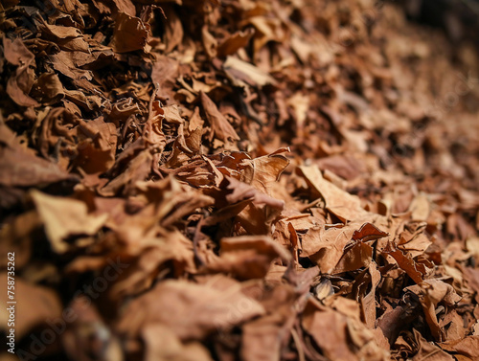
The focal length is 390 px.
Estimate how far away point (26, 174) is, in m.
0.16
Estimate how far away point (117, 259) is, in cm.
14.7
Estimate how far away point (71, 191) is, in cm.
17.5
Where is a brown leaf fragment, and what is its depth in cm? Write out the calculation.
Position in the image: (189, 308)
Edge pixels: (124, 314), (262, 306)
Span in the image = √((262 − 124)² + (314 − 306)²) = 138 px
Real span ≈ 5.0 cm
Distance = focal length × real span ÷ span in the image = 390 × 5.0 ÷ 138 = 14.1 cm
